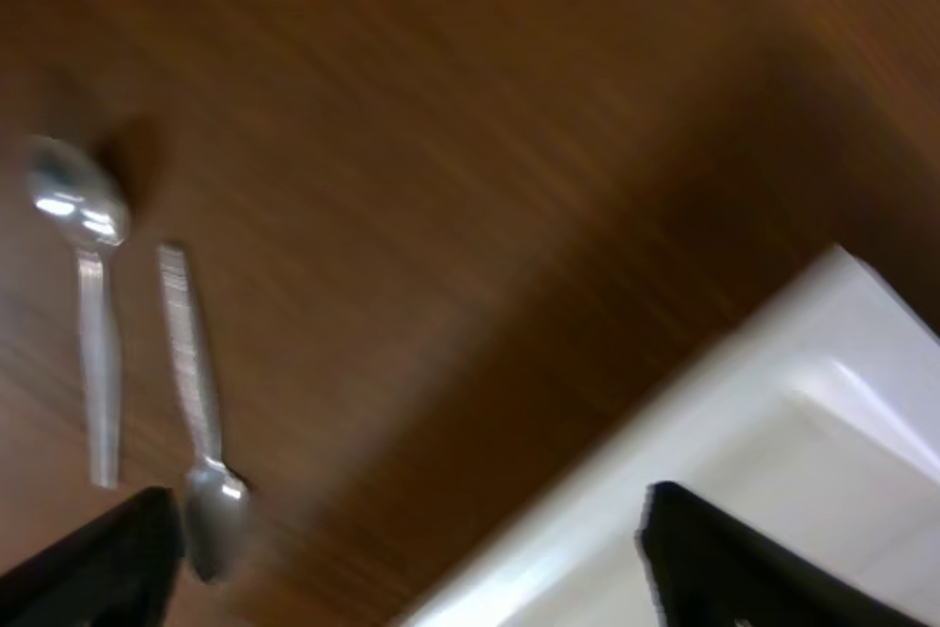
- the metal utensil handle @ column 180, row 302 lateral side vs the fingertips: left
- sideways offset of the metal spoon @ column 75, row 194 from fingertips (mm; use signs: + is right): -116
- fingertip approach offset of the metal utensil handle @ column 180, row 302 (mm): 114
- tool tip to the metal spoon @ column 75, row 194 along axis (mm): 120
